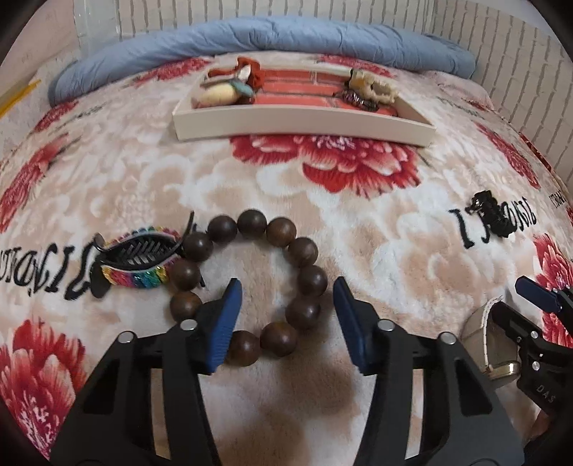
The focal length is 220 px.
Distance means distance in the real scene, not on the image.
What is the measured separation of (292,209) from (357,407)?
0.14m

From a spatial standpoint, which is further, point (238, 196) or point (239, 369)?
point (238, 196)

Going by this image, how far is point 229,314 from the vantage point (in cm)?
9.2

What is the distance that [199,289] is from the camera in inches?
4.88

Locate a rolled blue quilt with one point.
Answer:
(269, 36)

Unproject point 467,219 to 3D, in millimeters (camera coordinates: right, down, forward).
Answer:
(190, -9, 174)

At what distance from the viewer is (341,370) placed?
0.10 meters

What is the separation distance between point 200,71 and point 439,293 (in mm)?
627

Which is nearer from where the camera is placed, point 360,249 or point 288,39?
point 360,249

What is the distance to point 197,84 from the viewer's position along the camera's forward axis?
0.26 m

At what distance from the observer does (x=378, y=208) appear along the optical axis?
172mm

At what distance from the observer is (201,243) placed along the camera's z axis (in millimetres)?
124

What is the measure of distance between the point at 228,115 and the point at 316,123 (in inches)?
3.67

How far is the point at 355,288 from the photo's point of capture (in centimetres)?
12.8

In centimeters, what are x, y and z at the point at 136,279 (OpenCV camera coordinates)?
(-9.1, 3.1, 11.0)

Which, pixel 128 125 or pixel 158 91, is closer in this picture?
pixel 128 125

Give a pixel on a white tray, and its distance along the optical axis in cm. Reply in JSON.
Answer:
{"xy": [304, 125], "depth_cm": 22.0}

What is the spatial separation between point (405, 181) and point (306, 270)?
15.4cm

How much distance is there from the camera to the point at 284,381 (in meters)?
0.09
